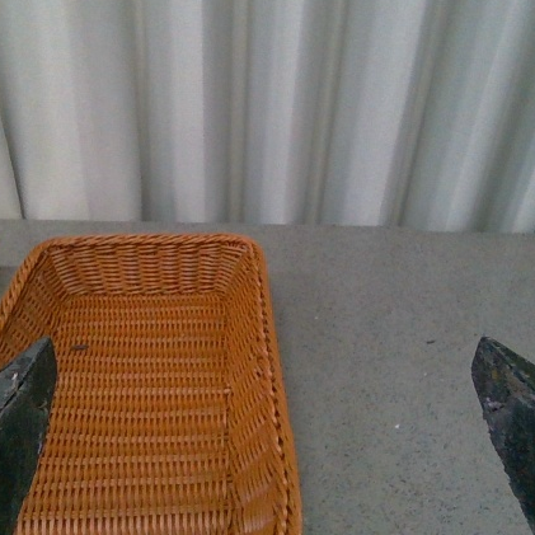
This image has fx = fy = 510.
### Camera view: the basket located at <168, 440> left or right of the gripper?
left

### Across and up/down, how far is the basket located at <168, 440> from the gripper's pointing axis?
left: 0.044 metres and down: 0.272 metres

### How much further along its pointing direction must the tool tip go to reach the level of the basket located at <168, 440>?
about 0.190 metres

